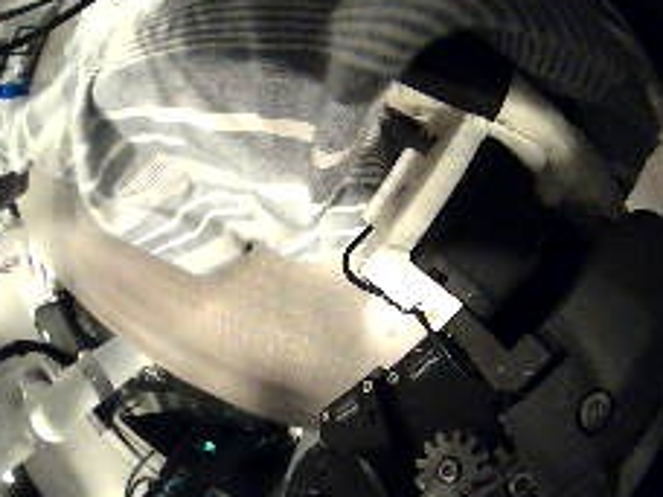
Input: Measure how far the surface at 135,321 and the surface at 161,277 are from each other. Round it.
Output: 12 cm
Input: Measure the surface at 353,364 to the surface at 239,318, straight line. Round it.
Output: 10 cm
Input: What's the camera depth reading for the surface at 161,277? Round it.
Output: 18 cm
Input: What distance separates the surface at 143,347 from the camera? Round it.
Output: 23 cm
Input: Between the surface at 236,292 and the surface at 143,347, what's the distance? Round it.
Output: 23 cm
